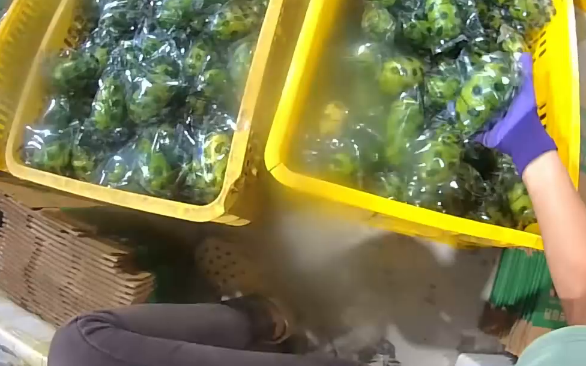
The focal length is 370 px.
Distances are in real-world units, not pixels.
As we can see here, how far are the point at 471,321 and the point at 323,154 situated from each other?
49.2 cm

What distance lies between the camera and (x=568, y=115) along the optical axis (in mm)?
418

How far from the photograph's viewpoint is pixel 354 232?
703 millimetres

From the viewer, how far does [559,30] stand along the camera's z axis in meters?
0.46

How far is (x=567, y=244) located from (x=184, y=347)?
0.41 metres

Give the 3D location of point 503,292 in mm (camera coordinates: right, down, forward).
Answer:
(404, 224, 618)

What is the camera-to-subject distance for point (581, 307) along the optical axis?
25.9 cm

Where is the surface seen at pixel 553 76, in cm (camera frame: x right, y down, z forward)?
(41.2, -16.7, 46.3)

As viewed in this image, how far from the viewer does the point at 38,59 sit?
47.3cm

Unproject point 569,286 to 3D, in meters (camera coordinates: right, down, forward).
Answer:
(0.269, 0.111, 0.281)

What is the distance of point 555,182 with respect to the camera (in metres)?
0.32

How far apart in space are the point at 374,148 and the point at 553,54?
0.35m

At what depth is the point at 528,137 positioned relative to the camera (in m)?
0.36

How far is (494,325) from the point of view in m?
0.60

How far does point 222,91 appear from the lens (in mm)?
521
